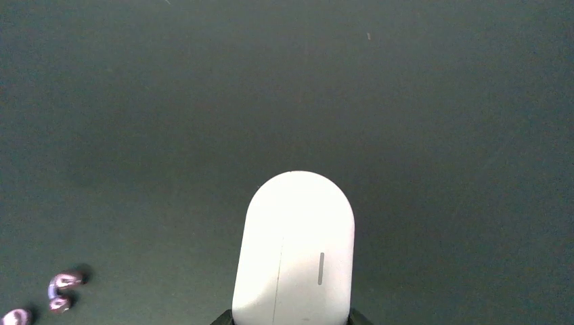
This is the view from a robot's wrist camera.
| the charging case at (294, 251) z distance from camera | 0.093 metres |
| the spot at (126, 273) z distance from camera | 0.227 metres |
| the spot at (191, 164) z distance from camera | 0.264 metres |
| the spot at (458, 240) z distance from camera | 0.228 metres |
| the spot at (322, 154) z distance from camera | 0.263 metres |
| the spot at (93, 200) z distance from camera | 0.253 metres |
